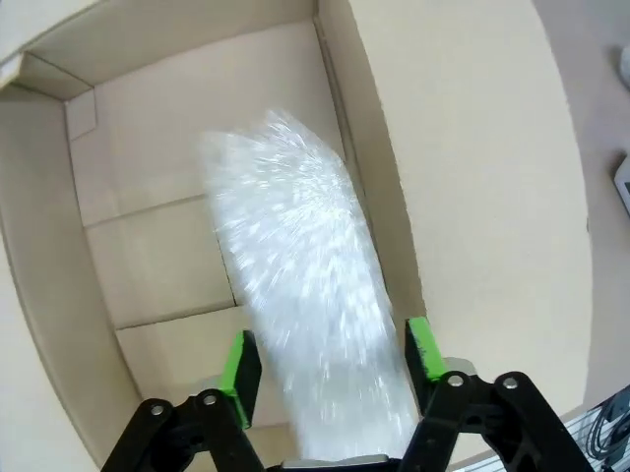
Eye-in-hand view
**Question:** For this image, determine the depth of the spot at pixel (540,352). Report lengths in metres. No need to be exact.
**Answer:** 0.18 metres, roughly.

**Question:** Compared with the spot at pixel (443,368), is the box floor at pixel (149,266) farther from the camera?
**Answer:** Yep.

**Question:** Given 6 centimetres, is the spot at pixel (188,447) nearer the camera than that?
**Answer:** Nope.

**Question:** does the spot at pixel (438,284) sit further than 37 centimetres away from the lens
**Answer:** Nope.

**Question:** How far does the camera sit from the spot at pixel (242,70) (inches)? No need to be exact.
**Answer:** Approximately 10 inches.

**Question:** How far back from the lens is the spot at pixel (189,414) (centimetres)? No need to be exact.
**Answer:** I'd say 10 centimetres.

